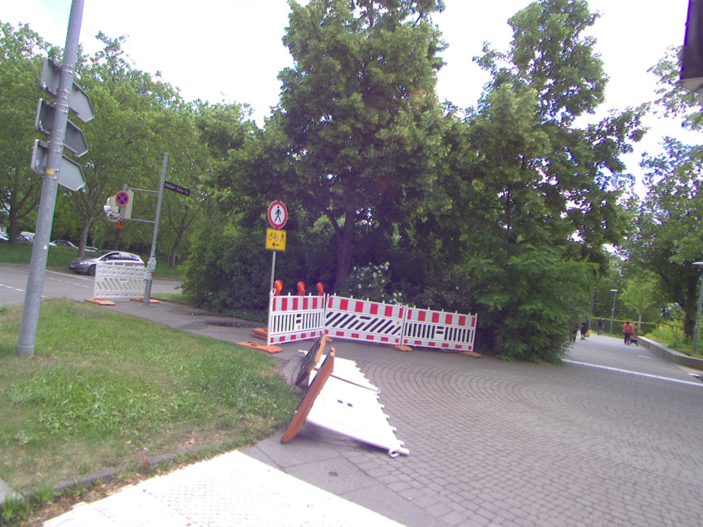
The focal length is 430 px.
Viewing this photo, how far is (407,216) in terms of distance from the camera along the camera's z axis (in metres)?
15.5

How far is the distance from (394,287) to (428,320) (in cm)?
289

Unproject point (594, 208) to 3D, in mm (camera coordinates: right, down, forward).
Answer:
(7331, -1594, 13645)

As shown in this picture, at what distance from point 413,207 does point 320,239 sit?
3.75 metres

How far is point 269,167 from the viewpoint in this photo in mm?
10770

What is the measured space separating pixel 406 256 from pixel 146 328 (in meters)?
8.28

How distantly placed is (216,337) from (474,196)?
27.5ft

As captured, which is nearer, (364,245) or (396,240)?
(364,245)

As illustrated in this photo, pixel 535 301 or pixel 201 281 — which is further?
pixel 201 281

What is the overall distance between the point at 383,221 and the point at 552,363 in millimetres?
6458

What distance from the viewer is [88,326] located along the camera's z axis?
725 cm

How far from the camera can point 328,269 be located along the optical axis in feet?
45.2

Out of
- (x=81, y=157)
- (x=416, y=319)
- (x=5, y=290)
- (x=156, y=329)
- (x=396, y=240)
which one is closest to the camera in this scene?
(x=81, y=157)

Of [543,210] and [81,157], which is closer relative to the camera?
[81,157]

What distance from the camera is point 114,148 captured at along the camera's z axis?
75.5ft

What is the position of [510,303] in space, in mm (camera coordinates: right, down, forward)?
(4723, 1149, 13221)

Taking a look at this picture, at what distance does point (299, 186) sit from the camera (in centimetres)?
1089

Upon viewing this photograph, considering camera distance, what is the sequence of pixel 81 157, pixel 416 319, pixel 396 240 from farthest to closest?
pixel 396 240, pixel 416 319, pixel 81 157

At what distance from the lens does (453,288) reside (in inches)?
488

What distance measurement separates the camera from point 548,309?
11.6 meters

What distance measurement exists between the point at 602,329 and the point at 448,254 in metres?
34.9

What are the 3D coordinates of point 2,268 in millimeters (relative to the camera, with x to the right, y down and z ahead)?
(-16684, 242, 19783)

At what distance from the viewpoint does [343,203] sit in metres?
11.4
